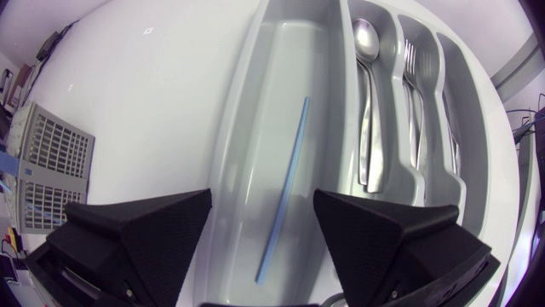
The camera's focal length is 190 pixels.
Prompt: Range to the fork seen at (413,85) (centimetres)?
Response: 17.6 cm

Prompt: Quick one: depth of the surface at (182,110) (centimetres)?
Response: 19.3 cm

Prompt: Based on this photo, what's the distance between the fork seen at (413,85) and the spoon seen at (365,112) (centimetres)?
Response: 9.0 cm

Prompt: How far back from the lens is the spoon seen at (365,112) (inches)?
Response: 6.7 in

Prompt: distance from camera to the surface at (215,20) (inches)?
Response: 9.3 in

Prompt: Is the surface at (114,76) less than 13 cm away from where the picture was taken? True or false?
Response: False

